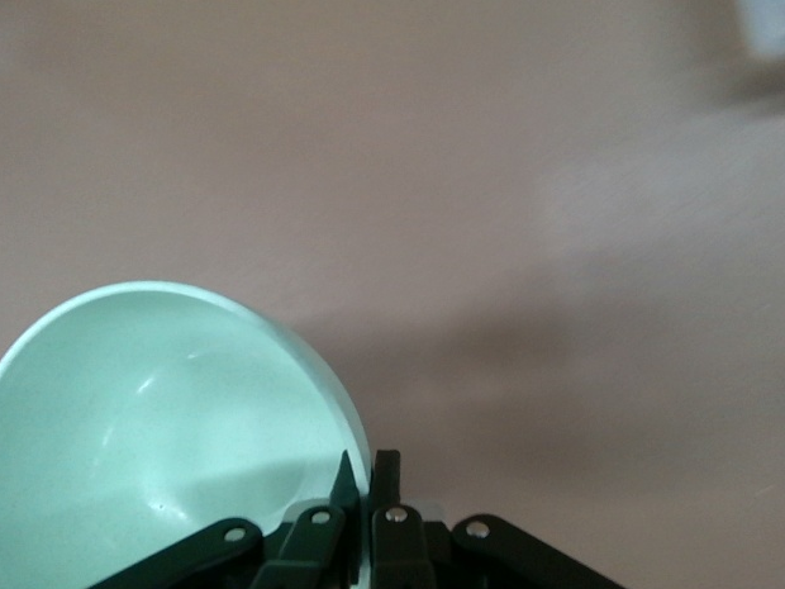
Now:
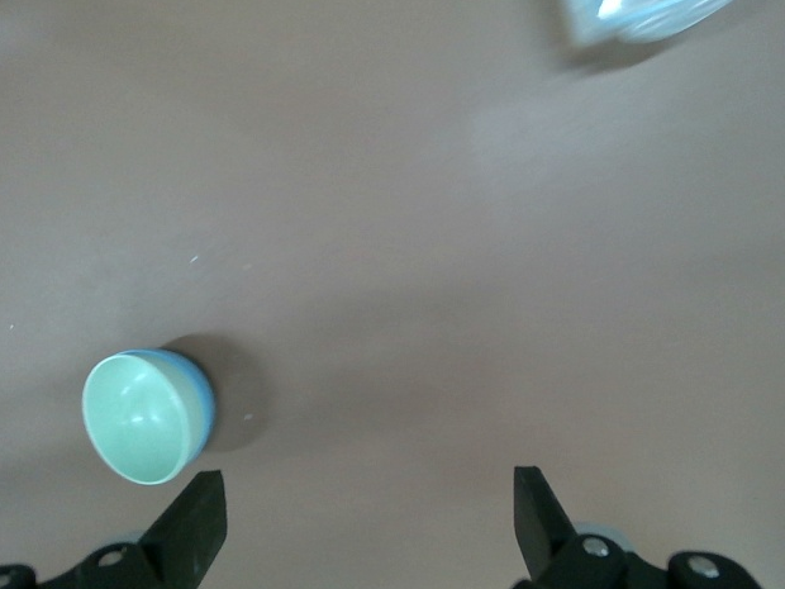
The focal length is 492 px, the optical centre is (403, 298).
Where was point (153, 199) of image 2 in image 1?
[92, 269]
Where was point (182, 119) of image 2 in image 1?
[133, 168]
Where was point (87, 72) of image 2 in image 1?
[40, 104]
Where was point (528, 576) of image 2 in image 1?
on the gripper
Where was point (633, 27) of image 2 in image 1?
out of view
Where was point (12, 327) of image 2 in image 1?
out of view
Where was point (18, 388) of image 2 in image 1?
out of view
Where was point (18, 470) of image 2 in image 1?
out of view
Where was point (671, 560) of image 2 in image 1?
on the gripper
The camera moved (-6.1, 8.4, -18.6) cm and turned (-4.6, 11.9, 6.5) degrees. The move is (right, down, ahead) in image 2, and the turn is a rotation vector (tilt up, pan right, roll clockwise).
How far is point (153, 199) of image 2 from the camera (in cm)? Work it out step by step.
In image 1: (92, 269)
Lens distortion: small
Without the rotation = (92, 269) rotated by (4.6, -11.9, -6.5) degrees = (-82, 269)
Shift in x = -82 - 153 = -235 px
Pixels from centre = -82 - 403 = -485 px
Depth = (focal length * move right - pixels from centre * move ahead) / shift = (492 * (-6.1) - (-485) * (-18.6)) / (-235) = (-3001.2 - 9021) / (-235) = -12022.2 / (-235) = 51.2 cm
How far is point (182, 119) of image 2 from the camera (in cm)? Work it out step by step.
In image 1: (133, 168)
Lens distortion: small
Without the rotation = (133, 168) rotated by (4.6, -11.9, -6.5) degrees = (-48, 144)
Shift in x = -48 - 182 = -230 px
Pixels from centre = -48 - 403 = -451 px
Depth = (focal length * move right - pixels from centre * move ahead) / shift = (492 * (-6.1) - (-451) * (-18.6)) / (-230) = (-3001.2 - 8388.6) / (-230) = -11389.8 / (-230) = 49.5 cm
